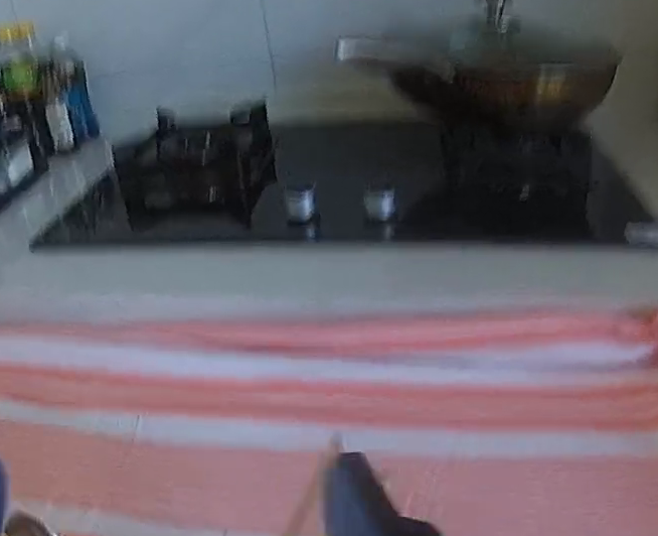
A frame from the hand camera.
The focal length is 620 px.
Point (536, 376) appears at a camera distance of 0.525 meters.
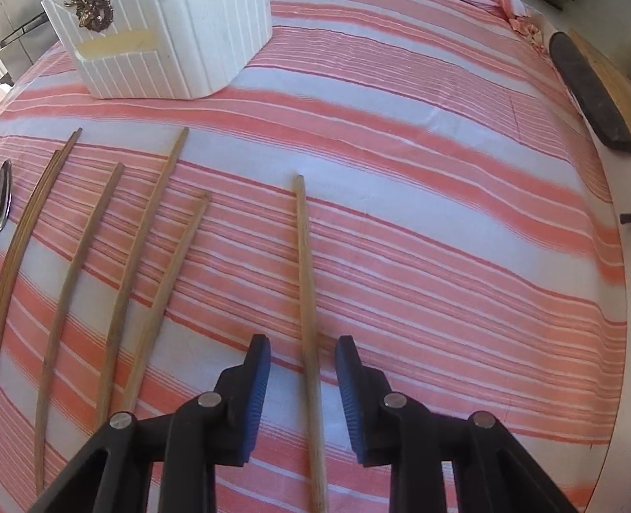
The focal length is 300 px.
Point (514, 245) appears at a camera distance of 0.145 meters.
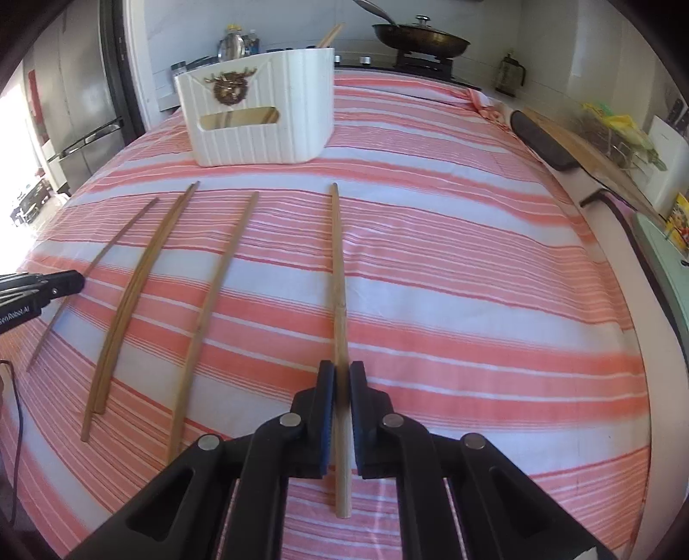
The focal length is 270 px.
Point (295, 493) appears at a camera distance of 0.092 meters.
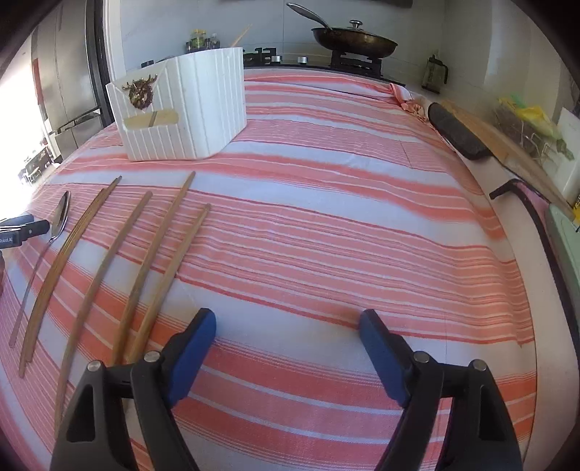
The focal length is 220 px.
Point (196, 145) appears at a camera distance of 0.211 meters.
